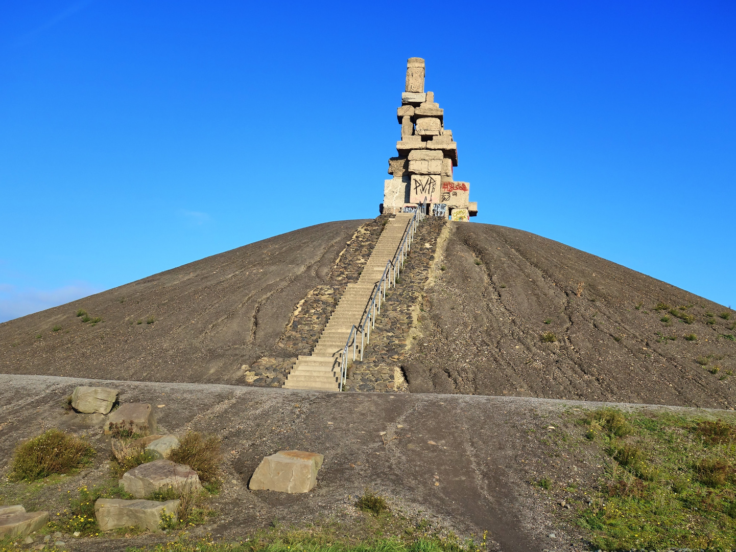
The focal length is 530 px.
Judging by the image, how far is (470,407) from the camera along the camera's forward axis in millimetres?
13289

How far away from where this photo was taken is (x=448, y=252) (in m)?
28.8

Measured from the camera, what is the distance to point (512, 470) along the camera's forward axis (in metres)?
10.4

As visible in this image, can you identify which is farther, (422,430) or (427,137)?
(427,137)

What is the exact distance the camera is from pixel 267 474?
32.0ft

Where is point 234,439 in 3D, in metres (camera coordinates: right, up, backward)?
(-2.95, -3.62, -11.64)

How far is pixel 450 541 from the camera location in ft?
26.5

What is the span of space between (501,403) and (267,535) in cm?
750

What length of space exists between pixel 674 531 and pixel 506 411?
4.78m

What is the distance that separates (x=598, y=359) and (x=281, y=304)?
1293 cm

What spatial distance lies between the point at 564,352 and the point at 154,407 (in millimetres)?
14018

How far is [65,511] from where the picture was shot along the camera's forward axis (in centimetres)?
877

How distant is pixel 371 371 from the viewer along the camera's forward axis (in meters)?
18.2

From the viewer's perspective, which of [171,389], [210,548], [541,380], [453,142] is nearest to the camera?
[210,548]

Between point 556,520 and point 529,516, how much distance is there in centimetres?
43

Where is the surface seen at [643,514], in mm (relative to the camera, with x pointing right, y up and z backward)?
(4678, -4057, -8945)

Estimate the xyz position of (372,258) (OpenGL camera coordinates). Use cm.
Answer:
(21, 89, -2742)

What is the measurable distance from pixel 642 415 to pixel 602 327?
28.9ft

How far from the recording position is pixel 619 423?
39.1ft

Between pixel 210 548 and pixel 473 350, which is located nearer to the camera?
pixel 210 548

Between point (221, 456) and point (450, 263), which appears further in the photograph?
point (450, 263)

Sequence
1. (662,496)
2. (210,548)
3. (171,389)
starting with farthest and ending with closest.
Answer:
(171,389), (662,496), (210,548)

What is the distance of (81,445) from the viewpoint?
1068cm
